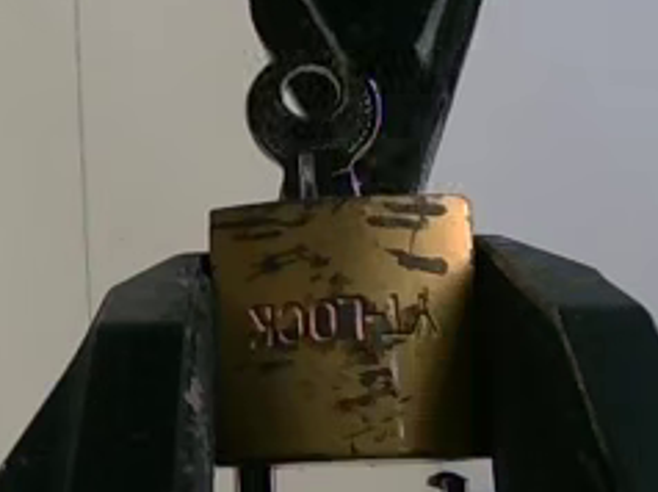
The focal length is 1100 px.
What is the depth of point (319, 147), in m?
0.099
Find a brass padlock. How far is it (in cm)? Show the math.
Position in the image: (344, 294)
Edge pixels: (339, 201), (349, 457)
Span in the image = sqrt((349 - 339)^2 + (457 - 201)^2) = 256 px
True span ≈ 2.2 cm
Depth = focal length * true span / span in the image = 1100 * 2.2 / 256 = 9.5 cm
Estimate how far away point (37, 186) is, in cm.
33.2
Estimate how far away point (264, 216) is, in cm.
9.6
